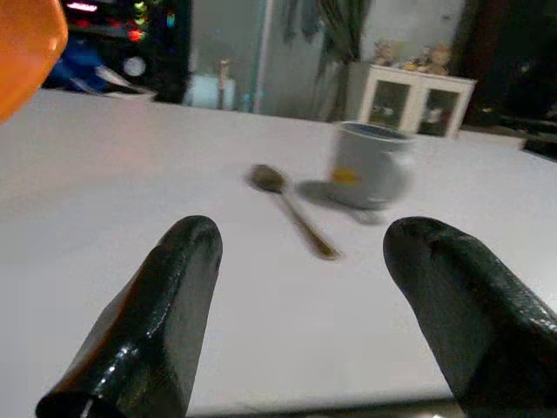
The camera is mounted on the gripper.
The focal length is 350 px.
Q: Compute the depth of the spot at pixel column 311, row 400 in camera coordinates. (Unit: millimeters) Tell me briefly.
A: Around 160 mm.
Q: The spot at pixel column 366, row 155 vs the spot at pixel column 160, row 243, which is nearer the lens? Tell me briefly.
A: The spot at pixel column 160, row 243, I think.
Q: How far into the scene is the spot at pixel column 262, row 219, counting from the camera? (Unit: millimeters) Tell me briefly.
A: Looks like 320 mm.
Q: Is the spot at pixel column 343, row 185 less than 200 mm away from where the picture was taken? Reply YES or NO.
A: NO
